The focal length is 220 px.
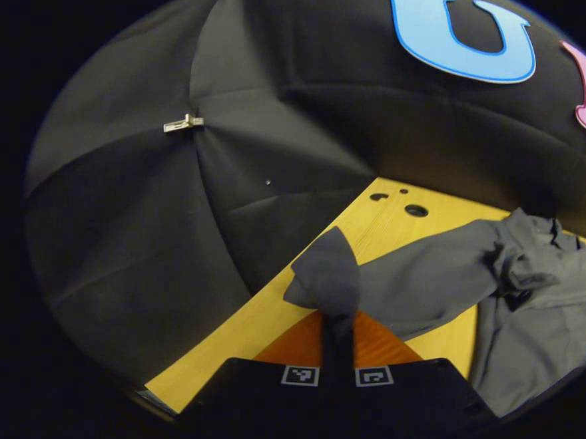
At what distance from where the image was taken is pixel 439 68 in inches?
8.68

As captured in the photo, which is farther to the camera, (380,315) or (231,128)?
(231,128)

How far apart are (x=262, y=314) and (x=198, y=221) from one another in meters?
0.39

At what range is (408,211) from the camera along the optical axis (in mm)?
407

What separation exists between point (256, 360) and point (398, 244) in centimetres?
31.1

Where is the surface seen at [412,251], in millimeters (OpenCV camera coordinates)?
(186, 59, 295)

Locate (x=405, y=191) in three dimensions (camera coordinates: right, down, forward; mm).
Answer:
(284, -82, 487)

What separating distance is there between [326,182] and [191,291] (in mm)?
542

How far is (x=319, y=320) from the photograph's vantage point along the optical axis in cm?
12.9

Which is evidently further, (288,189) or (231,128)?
(288,189)

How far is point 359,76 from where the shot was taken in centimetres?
34.0

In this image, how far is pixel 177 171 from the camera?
1.540 ft

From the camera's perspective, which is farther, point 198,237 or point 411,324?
point 198,237

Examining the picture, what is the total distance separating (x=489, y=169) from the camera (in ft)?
1.02

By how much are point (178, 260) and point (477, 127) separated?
0.80 m

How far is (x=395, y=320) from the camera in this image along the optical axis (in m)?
0.20

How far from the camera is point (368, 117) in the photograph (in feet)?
1.35

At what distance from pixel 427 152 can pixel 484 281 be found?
34.6cm

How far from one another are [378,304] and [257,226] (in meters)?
0.45

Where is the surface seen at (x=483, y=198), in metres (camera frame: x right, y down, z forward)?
(0.472, -0.061, 0.376)

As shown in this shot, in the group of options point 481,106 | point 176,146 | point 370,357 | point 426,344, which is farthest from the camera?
point 176,146

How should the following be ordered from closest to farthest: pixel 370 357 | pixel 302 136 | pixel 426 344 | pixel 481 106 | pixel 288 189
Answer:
pixel 370 357, pixel 426 344, pixel 481 106, pixel 302 136, pixel 288 189

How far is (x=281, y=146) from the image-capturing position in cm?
53.1
